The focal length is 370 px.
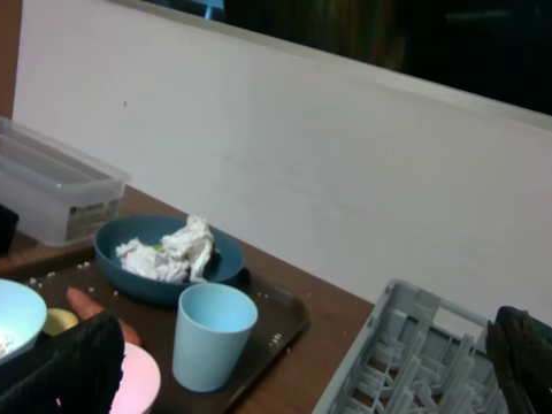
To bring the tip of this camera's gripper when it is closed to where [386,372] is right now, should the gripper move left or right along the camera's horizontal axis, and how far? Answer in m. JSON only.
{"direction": "right", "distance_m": 0.130}

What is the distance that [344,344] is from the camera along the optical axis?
0.507 metres

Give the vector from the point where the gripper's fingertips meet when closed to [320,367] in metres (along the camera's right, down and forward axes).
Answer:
(0.049, 0.161, 0.357)

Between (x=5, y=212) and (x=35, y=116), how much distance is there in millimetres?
524

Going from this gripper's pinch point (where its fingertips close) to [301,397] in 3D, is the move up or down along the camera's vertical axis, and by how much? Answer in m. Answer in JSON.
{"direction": "down", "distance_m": 0.170}

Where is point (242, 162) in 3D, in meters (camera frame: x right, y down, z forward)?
(-0.062, -0.083, 0.707)

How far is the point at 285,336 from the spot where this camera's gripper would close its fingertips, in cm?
41.1

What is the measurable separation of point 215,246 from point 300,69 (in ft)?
1.084

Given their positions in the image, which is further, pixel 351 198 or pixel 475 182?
pixel 351 198

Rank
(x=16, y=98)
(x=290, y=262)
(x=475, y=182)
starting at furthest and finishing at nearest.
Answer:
(x=16, y=98)
(x=290, y=262)
(x=475, y=182)

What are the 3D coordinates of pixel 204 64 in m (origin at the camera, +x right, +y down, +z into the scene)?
(-0.134, -0.268, 0.711)

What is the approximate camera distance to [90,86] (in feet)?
2.734

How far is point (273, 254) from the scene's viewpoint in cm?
70.6

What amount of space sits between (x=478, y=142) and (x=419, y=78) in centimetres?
15.2

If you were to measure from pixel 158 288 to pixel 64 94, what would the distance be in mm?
650

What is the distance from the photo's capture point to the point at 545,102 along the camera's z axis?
55.4cm

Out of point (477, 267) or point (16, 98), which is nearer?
point (477, 267)

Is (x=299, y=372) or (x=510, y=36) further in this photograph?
(x=510, y=36)

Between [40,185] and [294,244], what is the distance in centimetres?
39.9

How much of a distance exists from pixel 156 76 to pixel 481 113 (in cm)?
60.0

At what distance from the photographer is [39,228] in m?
0.526

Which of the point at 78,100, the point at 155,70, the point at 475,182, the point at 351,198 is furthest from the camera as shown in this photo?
the point at 78,100

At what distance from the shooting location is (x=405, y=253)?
0.604 m

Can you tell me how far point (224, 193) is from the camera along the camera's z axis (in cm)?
73.1

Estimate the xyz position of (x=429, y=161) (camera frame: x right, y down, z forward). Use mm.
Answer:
(241, -71, 571)

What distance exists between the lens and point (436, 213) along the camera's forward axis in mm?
577

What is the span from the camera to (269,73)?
65.9cm
